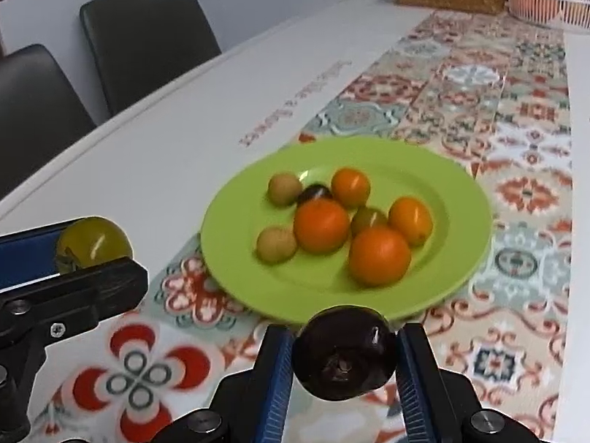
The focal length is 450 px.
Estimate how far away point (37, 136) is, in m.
0.742
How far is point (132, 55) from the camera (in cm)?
98.9
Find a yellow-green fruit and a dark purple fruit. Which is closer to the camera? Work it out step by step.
Yellow-green fruit: at (95, 242), depth ≈ 13.3 cm
Dark purple fruit: at (345, 364), depth ≈ 11.0 cm
Comparison: 11.0 < 13.3
Closer to the camera: dark purple fruit
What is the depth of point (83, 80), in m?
0.955
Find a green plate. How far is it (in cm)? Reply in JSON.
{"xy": [451, 180], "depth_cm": 36.4}
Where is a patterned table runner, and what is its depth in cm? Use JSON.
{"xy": [513, 121], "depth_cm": 48.1}
